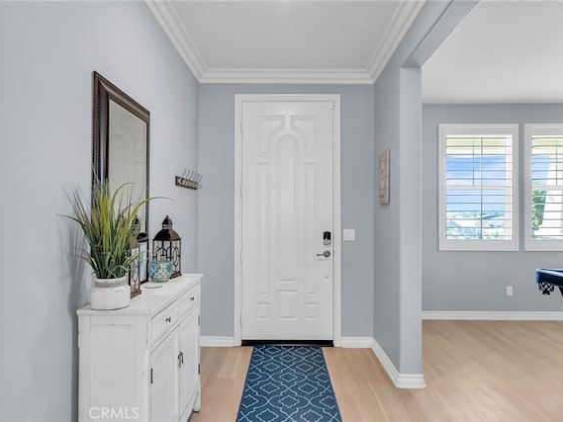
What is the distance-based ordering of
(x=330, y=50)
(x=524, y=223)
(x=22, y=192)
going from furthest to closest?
(x=524, y=223) > (x=330, y=50) > (x=22, y=192)

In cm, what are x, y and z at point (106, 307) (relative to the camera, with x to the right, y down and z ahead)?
(-69, 38, 147)

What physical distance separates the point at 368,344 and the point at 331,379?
33.7 inches

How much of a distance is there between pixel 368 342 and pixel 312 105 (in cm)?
242

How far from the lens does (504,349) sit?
359 centimetres

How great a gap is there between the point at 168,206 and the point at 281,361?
1.66m

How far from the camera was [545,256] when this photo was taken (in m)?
4.60

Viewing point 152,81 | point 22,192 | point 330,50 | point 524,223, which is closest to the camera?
point 22,192

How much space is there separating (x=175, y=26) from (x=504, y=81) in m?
3.38

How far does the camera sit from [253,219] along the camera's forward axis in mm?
3706

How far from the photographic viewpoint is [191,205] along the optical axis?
343 centimetres

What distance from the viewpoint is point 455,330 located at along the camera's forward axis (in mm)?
4179

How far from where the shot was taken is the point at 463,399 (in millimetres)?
2558

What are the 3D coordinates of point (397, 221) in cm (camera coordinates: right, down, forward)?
(92, 9, 290)

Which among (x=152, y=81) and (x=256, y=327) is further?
(x=256, y=327)

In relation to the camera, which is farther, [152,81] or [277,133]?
[277,133]

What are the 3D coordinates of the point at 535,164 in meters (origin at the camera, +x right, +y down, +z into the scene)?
(3.24, -0.59, 4.63)

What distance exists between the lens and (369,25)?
2.76 m

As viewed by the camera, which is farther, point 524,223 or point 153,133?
point 524,223

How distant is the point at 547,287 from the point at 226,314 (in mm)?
3011

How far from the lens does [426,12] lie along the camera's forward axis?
7.37ft

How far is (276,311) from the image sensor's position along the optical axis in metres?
3.69

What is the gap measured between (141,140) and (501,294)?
181 inches
